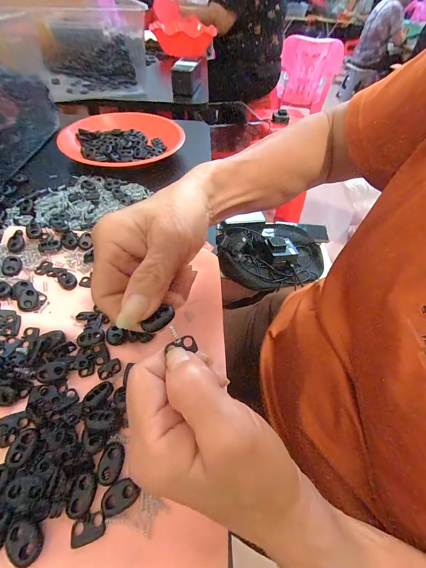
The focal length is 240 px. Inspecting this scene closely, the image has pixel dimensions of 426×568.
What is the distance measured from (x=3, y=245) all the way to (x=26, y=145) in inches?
8.80

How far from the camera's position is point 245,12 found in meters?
1.090

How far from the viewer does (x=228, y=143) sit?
3.841 ft

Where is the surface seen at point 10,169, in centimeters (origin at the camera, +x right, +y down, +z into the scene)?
(-28.6, -16.1, 33.9)

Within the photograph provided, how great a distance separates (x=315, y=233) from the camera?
72.5cm

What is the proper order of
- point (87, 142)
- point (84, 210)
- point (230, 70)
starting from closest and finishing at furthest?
point (84, 210), point (87, 142), point (230, 70)

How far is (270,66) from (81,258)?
5.943 feet

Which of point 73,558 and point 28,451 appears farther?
point 28,451

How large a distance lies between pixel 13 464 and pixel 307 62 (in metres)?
2.531

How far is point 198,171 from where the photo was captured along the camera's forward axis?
0.194 meters

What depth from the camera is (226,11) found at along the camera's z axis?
3.241 feet

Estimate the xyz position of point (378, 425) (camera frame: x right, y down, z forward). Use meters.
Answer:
(0.144, 0.123, 0.209)

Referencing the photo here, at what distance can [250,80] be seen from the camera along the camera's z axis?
143.4cm

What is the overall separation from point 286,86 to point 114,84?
186.2 cm

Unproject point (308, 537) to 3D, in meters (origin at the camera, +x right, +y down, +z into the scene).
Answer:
(0.043, 0.114, 0.109)

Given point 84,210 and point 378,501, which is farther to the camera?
point 84,210

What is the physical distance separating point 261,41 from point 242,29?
0.236 metres

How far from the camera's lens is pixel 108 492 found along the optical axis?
0.484ft

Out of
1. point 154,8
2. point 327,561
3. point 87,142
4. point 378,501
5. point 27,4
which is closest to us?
point 327,561

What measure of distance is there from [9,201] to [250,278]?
487 millimetres

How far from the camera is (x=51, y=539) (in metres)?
0.134

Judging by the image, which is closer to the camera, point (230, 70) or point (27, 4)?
point (27, 4)

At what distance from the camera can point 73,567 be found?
0.422ft
